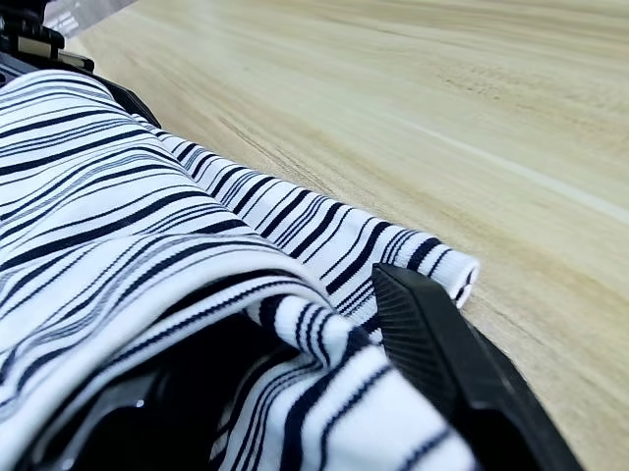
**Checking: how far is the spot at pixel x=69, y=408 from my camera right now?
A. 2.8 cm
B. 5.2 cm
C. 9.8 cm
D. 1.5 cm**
B

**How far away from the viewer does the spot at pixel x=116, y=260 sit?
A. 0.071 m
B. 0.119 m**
A

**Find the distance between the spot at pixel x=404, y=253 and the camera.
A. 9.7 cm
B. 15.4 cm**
A

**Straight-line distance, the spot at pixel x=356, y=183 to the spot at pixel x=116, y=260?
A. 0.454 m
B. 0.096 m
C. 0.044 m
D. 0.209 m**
B

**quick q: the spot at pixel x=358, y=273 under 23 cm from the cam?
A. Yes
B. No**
A

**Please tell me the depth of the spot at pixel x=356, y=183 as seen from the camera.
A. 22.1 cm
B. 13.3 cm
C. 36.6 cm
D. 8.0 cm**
B

